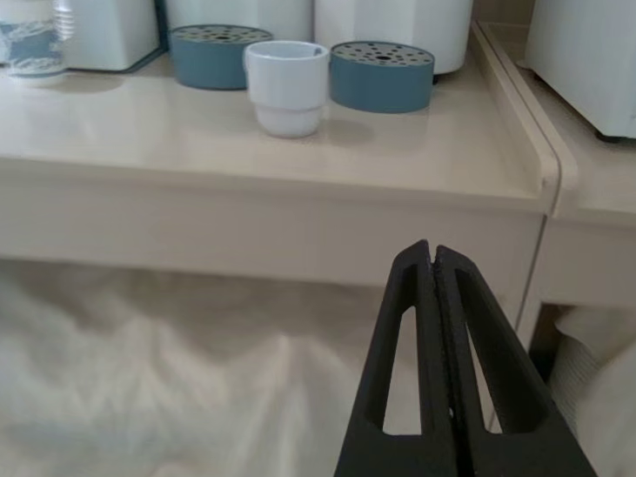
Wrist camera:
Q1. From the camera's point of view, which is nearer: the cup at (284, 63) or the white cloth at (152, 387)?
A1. the cup

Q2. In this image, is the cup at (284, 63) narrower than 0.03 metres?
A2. No.

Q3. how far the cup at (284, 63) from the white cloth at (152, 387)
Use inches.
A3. The distance is about 18.1 inches.

